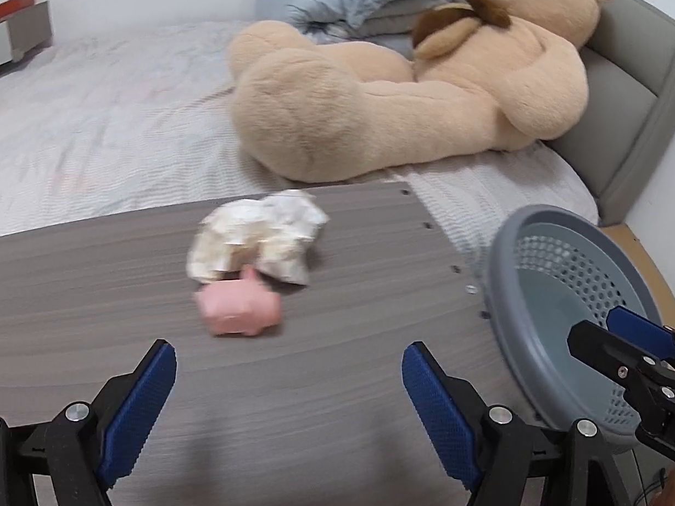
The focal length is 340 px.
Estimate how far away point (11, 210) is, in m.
0.385
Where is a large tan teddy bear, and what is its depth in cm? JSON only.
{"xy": [427, 91], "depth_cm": 49.6}
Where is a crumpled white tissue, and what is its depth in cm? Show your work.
Pixel: (260, 242)
Edges: (194, 235), (317, 238)
Span in pixels = √((317 - 194)² + (238 - 235)²) = 123 px
Actual span ≈ 7.9 cm
Depth = focal length · actual span / span in pixels = 340 · 7.9 / 123 = 21.8 cm
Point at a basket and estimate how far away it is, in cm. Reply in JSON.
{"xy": [559, 305], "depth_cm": 34.0}
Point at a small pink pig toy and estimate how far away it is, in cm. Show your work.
Pixel: (238, 308)
Edges: (204, 322), (273, 291)
Span in pixels = √((273 - 204)² + (322 - 291)²) = 76 px
Actual span ≈ 4.3 cm
Depth = focal length · actual span / span in pixels = 340 · 4.3 / 76 = 19.2 cm
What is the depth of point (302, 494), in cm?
14.1
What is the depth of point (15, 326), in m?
0.180
